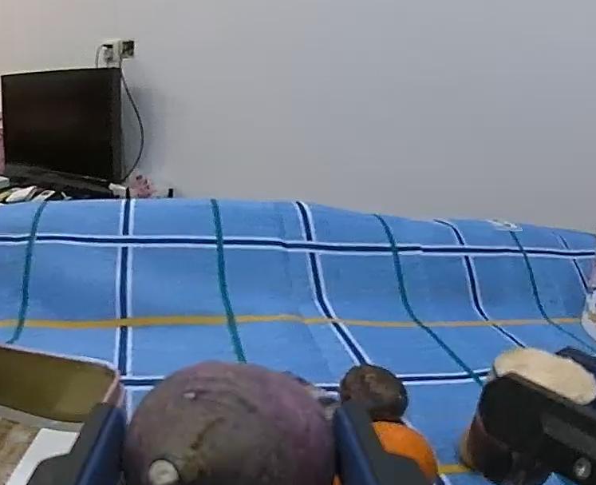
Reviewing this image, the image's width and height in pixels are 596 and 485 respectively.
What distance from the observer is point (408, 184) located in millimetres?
1419

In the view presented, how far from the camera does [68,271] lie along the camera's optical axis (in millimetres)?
343

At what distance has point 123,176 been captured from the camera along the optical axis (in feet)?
5.92

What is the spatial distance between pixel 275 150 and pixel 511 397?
1498mm

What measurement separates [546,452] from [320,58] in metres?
1.47

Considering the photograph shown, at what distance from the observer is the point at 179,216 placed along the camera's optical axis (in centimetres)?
40.6

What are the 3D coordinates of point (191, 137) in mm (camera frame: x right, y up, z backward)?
(-374, 382, -1691)

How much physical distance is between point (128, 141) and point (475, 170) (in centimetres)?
126.2

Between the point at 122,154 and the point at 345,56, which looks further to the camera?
the point at 122,154

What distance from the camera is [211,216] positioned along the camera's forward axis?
414mm

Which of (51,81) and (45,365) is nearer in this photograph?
(45,365)

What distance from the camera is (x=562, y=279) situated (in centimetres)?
46.5

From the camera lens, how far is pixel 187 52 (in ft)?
5.29

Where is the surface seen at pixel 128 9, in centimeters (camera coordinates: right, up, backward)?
(-62.1, 92.2, -166.6)

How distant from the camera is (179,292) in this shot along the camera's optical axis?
35.8cm

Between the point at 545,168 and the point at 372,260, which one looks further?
the point at 545,168

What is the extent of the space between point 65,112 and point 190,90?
0.55m

